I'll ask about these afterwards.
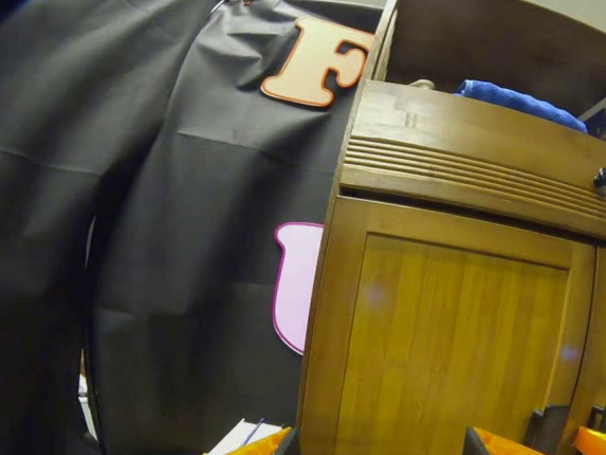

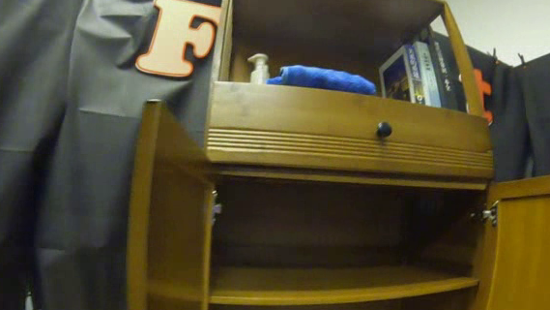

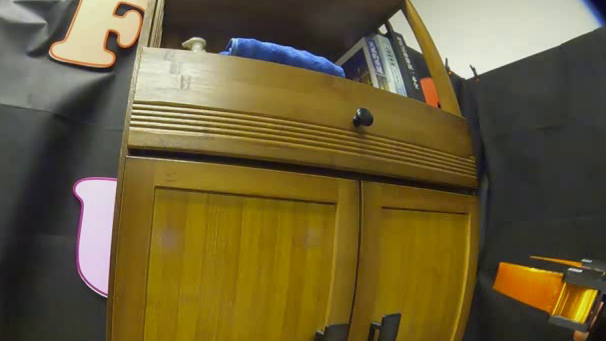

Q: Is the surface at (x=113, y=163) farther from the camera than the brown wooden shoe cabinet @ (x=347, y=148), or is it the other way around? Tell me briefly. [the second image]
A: My answer is the surface at (x=113, y=163).
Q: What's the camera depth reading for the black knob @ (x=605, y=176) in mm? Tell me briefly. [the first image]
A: Approximately 240 mm.
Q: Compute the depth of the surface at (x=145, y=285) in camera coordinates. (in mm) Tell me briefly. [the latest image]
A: 247 mm or so.
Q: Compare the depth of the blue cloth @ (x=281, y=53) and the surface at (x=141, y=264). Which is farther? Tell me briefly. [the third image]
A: The blue cloth @ (x=281, y=53) is further.
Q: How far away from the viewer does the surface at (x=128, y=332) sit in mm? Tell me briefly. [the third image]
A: That's 228 mm.
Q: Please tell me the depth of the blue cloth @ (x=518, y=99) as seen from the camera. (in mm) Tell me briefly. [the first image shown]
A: I'd say 317 mm.
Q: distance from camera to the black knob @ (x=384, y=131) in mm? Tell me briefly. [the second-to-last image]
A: Maybe 462 mm.
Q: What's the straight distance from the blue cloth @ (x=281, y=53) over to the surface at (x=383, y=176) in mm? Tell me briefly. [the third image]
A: I'd say 224 mm.
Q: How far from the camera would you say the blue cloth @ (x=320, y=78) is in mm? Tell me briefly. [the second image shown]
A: The camera is 510 mm from the blue cloth @ (x=320, y=78).
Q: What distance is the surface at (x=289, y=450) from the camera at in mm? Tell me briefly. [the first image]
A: Close to 117 mm.
